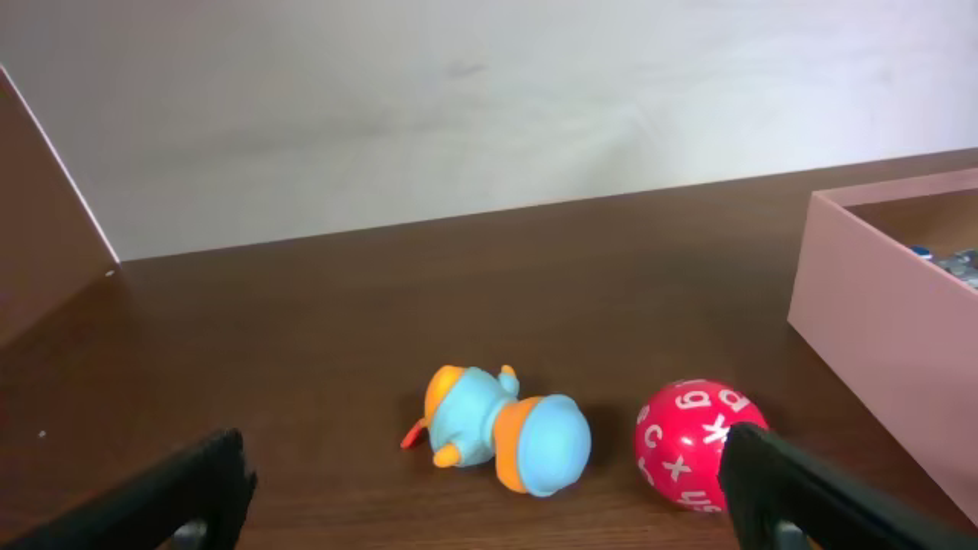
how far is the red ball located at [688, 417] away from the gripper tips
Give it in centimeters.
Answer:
16.9 centimetres
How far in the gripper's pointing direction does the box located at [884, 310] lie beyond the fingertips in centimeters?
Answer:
15.6 centimetres
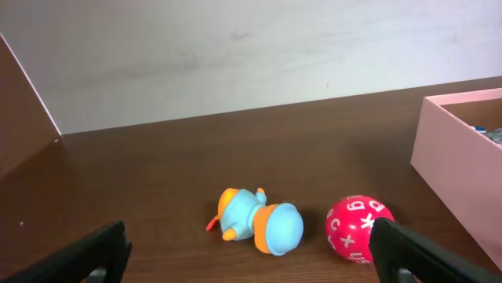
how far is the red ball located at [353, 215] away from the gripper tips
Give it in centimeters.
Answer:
17.4 centimetres
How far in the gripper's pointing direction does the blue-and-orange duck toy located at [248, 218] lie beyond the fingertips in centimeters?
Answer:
14.4 centimetres
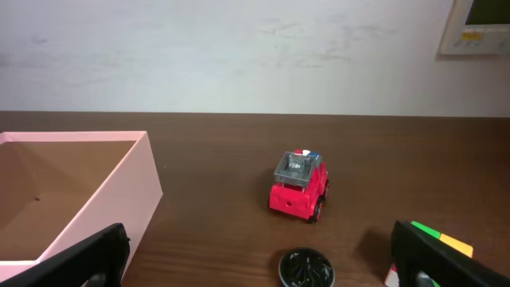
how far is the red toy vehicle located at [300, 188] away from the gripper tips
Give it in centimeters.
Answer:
21.2 centimetres
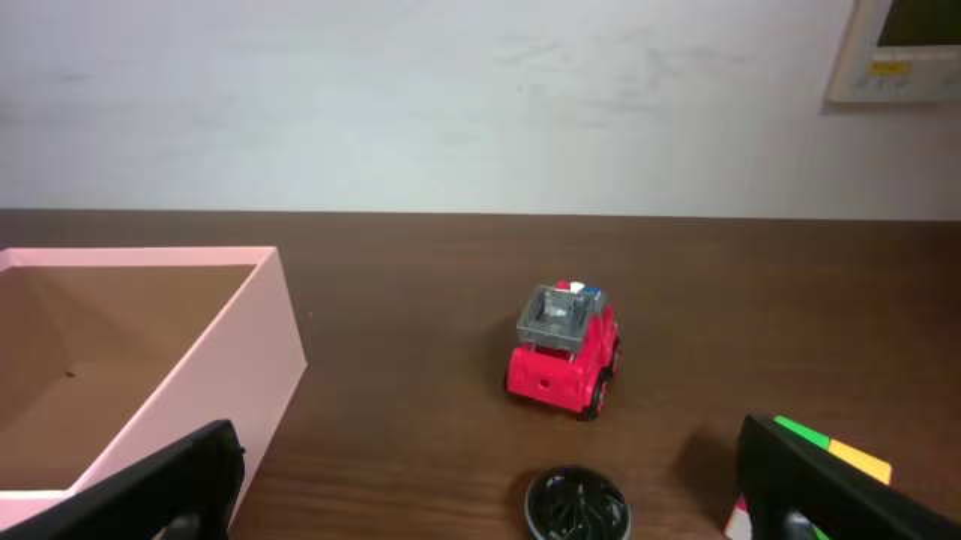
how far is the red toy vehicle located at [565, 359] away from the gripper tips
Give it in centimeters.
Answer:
21.1 centimetres
